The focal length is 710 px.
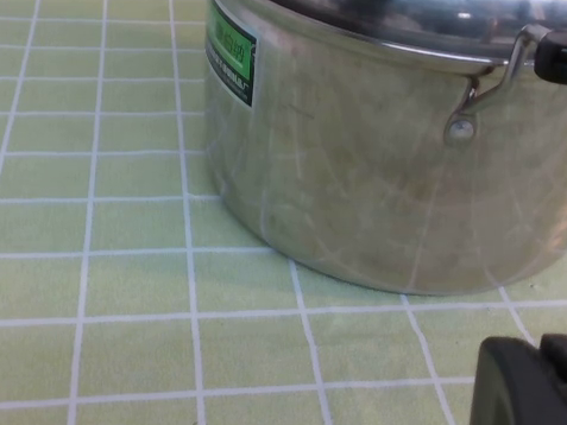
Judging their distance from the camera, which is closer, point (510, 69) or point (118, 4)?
point (510, 69)

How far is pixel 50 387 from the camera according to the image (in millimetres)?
284

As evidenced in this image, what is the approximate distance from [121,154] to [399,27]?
0.209 m

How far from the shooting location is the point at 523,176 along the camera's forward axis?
0.940 feet

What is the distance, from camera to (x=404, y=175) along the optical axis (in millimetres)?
286

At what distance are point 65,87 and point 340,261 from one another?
0.774 feet

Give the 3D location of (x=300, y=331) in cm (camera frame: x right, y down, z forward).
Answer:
(0.7, 5.3, 31.6)

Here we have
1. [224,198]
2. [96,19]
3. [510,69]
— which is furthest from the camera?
[96,19]

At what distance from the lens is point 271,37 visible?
0.275 metres

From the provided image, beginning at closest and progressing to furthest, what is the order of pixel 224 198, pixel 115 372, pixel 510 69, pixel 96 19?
pixel 510 69, pixel 115 372, pixel 224 198, pixel 96 19

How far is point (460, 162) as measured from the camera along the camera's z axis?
27.8 centimetres

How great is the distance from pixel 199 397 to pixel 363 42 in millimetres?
152

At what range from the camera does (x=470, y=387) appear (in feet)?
0.983

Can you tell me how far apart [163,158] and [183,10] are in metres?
0.201

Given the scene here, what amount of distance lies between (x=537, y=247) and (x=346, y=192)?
0.095m

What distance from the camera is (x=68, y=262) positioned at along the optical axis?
13.26 inches

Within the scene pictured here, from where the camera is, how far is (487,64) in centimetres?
24.0

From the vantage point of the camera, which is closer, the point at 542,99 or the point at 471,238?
the point at 542,99

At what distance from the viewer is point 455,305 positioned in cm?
33.6

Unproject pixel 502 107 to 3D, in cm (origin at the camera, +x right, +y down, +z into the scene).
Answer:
(7.8, -3.8, 25.8)

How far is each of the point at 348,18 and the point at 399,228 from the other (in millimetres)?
96

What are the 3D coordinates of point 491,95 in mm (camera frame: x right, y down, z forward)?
(72, -41, 252)

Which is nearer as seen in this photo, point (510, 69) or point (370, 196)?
point (510, 69)
